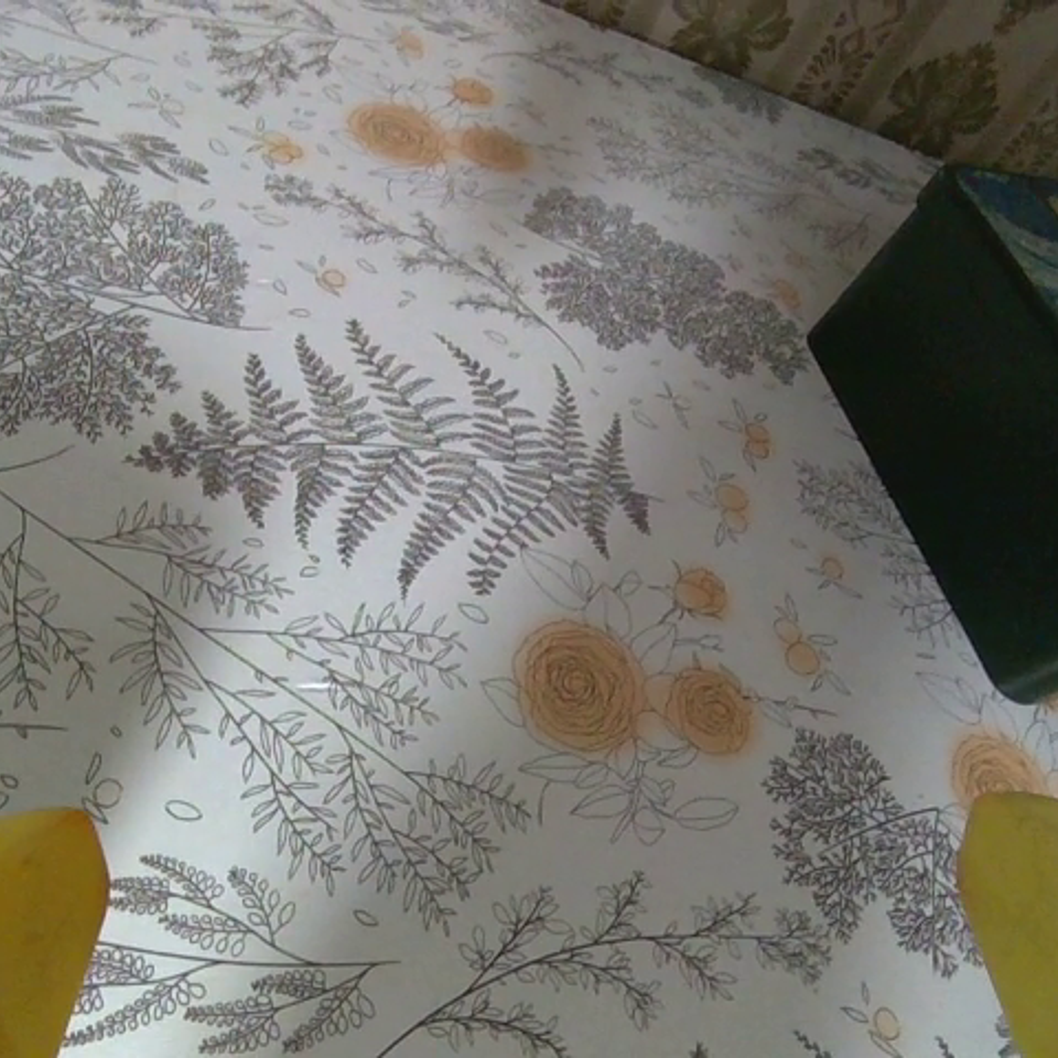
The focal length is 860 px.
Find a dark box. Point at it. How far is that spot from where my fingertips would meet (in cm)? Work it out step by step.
Where the fingertips would meet: at (531, 844), depth ≈ 9.4 cm
Dark box: at (1015, 358), depth ≈ 28.0 cm
Ahead = object depth − fingertip depth = 28.0 − 9.4 = 18.6 cm
Right of the fingertips ≈ 16.3 cm
Down from the fingertips ≈ -9.1 cm
Straight-line distance = √(ahead² + right² + down²) = √(18.6² + 16.3² + (-9.1)²) = 26.4 cm
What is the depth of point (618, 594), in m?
0.26
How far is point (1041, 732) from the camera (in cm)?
29.3
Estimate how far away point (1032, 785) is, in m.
0.28
